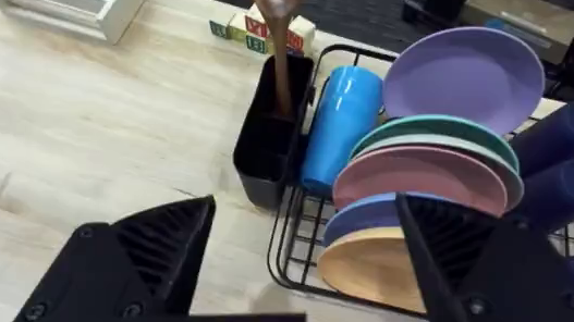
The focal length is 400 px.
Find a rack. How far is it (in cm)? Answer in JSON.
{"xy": [306, 210], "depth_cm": 50.1}
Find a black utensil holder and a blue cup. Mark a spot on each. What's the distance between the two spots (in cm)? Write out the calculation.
Black utensil holder: pixel (265, 153), depth ≈ 50.7 cm
Blue cup: pixel (352, 96), depth ≈ 46.8 cm
Offset across the image ≈ 12.5 cm
Depth offset = 50.7 - 46.8 = 3.9 cm
Distance = √(offset across the image² + depth offset²) = √(12.5² + 3.9²) = 13.1 cm
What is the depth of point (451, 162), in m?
0.382
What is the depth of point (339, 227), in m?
0.403
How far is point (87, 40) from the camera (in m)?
0.589
